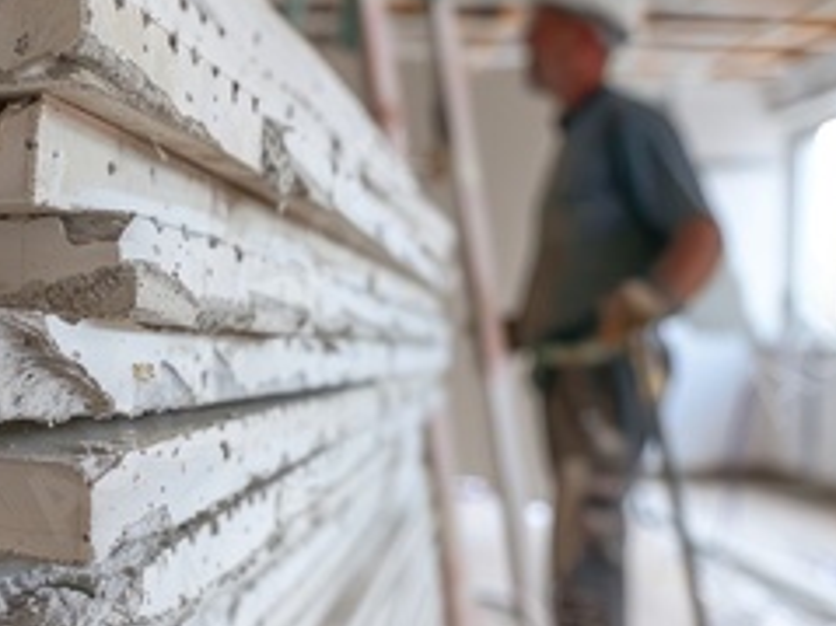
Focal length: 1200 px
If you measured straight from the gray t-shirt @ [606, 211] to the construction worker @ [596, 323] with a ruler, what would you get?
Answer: 0.24 m.
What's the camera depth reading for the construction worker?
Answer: 2.61 m.
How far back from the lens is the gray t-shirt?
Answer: 2.59 m.
